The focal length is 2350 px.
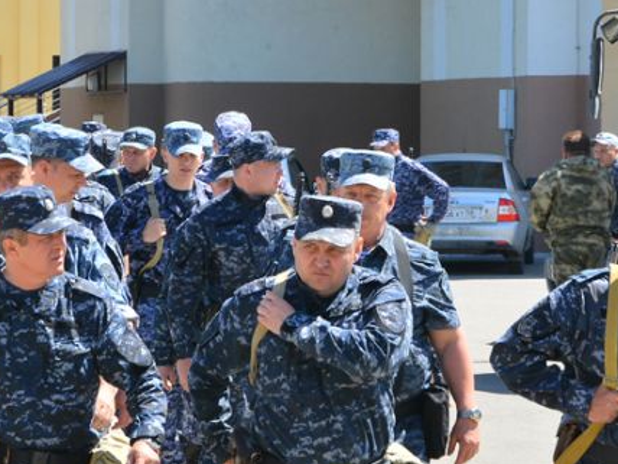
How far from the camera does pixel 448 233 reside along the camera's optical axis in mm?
31097

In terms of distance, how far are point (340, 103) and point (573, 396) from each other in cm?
3611

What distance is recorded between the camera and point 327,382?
700 cm

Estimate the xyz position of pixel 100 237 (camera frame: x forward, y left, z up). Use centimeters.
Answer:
(911, 81, -2)

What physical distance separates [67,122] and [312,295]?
4677 cm

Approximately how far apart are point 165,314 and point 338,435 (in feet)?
9.57

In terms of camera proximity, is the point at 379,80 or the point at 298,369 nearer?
the point at 298,369

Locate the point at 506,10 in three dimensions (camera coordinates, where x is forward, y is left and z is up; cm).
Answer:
(3622, -303, 339)

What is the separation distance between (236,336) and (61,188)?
6.05 ft

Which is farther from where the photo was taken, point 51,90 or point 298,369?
point 51,90

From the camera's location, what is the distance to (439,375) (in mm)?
8658

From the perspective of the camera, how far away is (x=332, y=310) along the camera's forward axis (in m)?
7.01

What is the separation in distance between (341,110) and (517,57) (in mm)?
6951

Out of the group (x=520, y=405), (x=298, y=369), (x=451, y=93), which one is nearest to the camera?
(x=298, y=369)

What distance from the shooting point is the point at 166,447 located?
456 inches

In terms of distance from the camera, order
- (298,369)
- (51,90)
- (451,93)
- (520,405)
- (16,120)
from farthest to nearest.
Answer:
(51,90) → (451,93) → (520,405) → (16,120) → (298,369)

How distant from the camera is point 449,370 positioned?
27.7 ft

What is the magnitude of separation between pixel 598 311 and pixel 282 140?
3711 cm

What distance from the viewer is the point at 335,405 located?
699cm

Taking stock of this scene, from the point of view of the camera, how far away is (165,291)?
32.0ft

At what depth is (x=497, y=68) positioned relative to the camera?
36531 mm

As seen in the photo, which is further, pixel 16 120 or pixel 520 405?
pixel 520 405

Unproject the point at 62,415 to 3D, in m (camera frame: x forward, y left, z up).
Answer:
(6.91, 0.72, -0.54)
